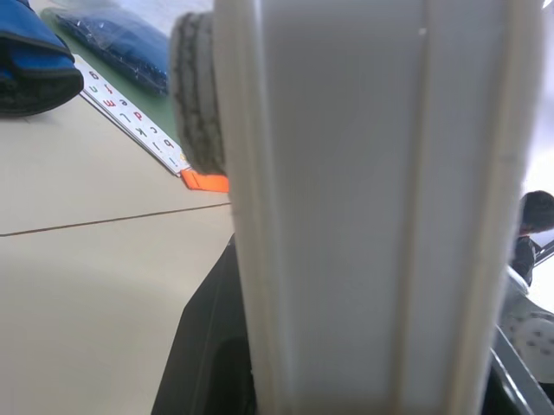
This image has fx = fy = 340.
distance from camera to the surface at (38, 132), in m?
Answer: 0.304m.
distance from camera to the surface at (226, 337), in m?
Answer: 0.056m.
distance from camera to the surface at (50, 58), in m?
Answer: 0.300m.
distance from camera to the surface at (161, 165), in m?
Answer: 0.400m.
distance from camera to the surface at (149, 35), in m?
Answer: 0.505m.
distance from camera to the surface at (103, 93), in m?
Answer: 0.409m.
